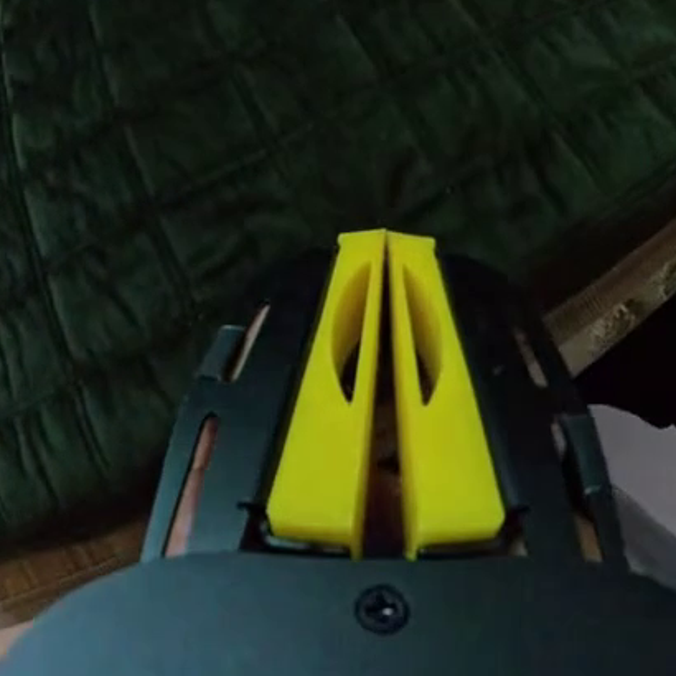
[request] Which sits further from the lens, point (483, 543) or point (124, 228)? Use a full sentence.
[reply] Of point (124, 228) and point (483, 543), the more remote from the camera is point (124, 228).
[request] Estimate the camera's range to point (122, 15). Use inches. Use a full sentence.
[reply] Relative to the camera, point (122, 15) sits at a depth of 8 in.
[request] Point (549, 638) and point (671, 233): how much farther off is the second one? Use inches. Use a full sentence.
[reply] Along the optical axis, point (671, 233) lies beyond point (549, 638) by 7 in.
